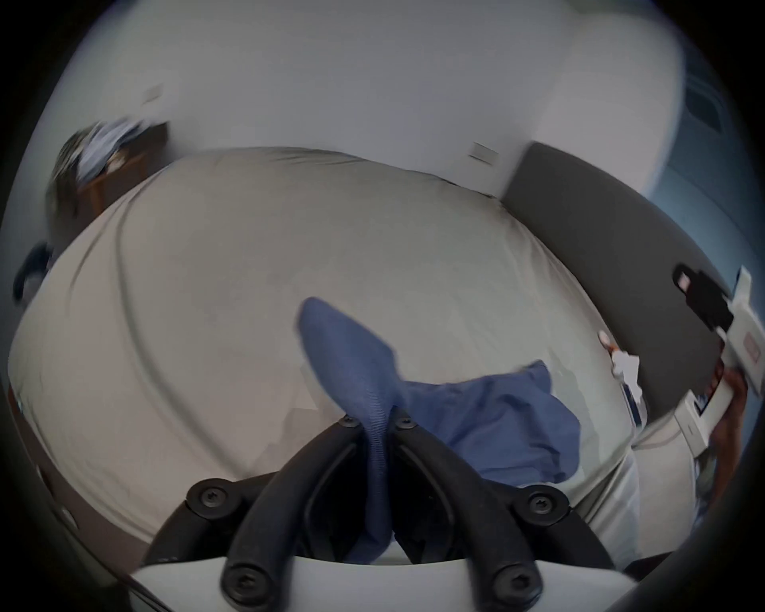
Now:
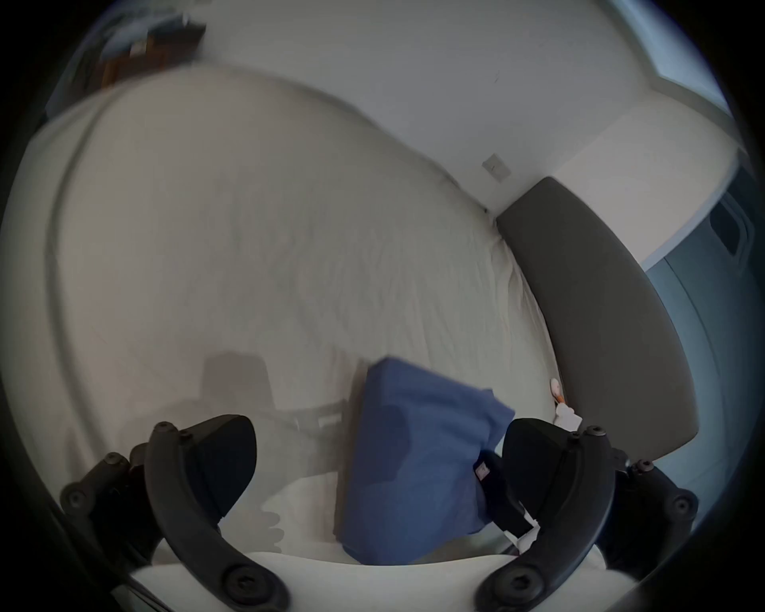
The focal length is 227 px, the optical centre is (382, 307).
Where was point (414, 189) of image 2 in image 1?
[421, 214]
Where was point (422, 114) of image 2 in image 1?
[396, 136]
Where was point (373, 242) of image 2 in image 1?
[409, 283]
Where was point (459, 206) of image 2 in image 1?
[464, 208]
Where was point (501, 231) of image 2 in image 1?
[510, 211]
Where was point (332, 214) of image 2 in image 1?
[371, 274]
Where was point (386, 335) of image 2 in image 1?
[443, 351]
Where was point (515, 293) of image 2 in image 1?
[541, 267]
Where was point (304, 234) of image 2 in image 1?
[359, 299]
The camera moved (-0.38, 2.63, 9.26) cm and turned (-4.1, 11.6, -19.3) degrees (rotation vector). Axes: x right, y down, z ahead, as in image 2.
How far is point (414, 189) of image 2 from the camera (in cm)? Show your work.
Match in image 1: (421, 214)
Lens distortion: too large to triangulate
Depth ≈ 59.4 cm
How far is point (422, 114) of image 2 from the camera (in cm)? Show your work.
Match in image 1: (396, 136)
Lens distortion: too large to triangulate
Depth ≈ 88.6 cm
